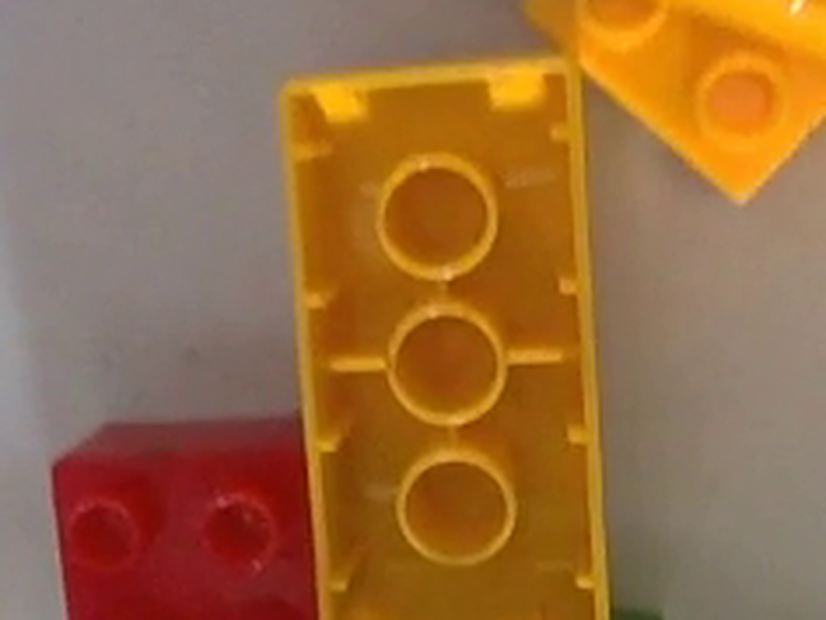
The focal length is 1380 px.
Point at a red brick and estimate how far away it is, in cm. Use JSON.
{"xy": [190, 565], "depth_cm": 15.9}
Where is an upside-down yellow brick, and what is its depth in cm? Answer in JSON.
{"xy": [446, 352], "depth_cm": 15.0}
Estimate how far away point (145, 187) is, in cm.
17.5
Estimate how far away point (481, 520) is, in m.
0.152
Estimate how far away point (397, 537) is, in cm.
15.3
